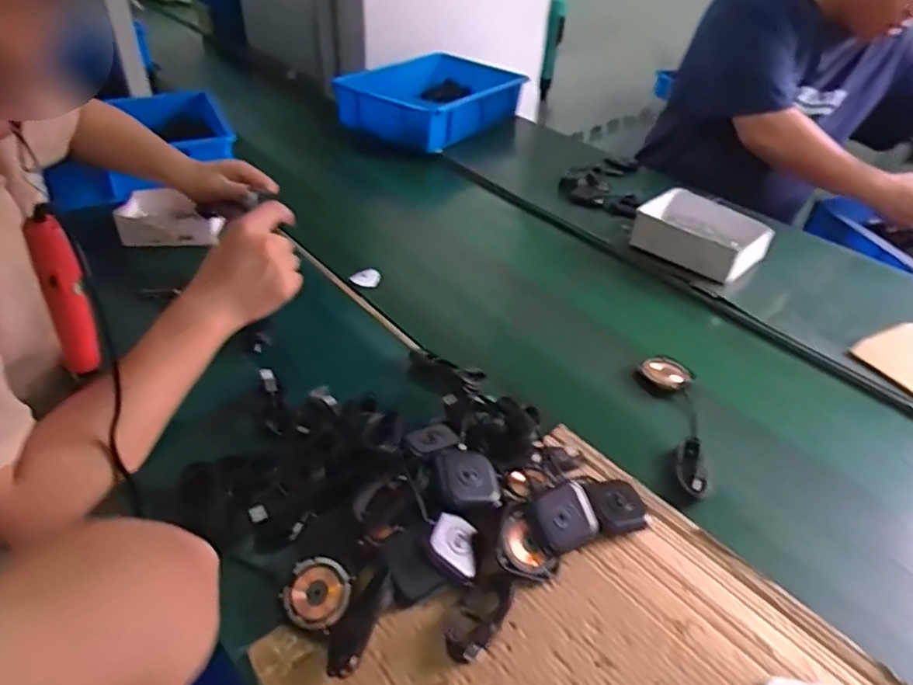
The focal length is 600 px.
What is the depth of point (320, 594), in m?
0.484
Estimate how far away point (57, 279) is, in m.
0.527
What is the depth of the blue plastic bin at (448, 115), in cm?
134.2
